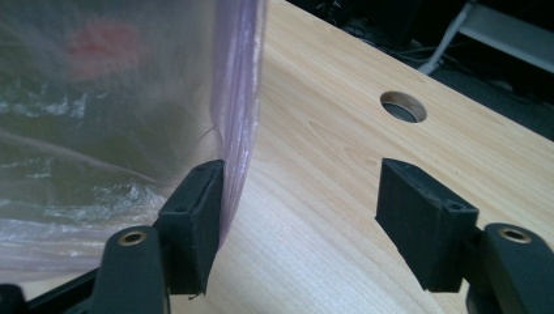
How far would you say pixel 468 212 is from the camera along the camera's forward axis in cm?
6.7

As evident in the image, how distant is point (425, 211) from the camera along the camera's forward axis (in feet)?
0.248

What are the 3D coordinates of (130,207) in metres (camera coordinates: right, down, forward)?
(-0.090, 0.030, 0.175)

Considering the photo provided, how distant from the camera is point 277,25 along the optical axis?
36.1 cm

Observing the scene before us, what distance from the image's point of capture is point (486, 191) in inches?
9.14

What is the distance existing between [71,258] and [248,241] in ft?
0.307

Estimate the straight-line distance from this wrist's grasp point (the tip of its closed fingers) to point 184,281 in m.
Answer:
0.058

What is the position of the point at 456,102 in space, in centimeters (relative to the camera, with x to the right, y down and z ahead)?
(20.1, -6.1, 31.2)

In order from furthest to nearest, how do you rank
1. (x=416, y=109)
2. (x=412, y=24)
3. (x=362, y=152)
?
1. (x=412, y=24)
2. (x=416, y=109)
3. (x=362, y=152)

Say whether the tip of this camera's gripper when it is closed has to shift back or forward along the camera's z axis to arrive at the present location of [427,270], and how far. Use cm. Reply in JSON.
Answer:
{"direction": "back", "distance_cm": 3.9}

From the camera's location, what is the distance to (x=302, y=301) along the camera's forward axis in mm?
155

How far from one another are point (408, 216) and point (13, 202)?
0.199 m

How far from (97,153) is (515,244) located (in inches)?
7.98

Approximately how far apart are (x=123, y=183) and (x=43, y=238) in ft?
0.156

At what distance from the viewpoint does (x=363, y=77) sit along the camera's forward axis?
12.34 inches

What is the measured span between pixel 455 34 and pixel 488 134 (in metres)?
1.598

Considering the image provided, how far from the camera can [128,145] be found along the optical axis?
184mm

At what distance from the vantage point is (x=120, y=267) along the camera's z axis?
55mm

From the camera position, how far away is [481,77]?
169.8 centimetres

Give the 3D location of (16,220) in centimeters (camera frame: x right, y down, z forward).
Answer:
(-14.1, 3.4, 15.3)

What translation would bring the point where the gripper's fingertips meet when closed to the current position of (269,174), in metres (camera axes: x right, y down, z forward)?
(-0.013, 0.004, 0.095)

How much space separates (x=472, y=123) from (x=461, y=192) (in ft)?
0.347

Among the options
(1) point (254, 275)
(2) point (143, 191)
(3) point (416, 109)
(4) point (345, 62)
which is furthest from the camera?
(4) point (345, 62)

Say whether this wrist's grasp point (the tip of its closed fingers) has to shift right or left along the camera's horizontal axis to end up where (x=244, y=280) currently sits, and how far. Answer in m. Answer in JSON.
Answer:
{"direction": "left", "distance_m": 0.026}

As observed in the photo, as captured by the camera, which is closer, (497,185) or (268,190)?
(268,190)

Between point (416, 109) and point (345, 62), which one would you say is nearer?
point (416, 109)

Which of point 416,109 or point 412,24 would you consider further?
point 412,24
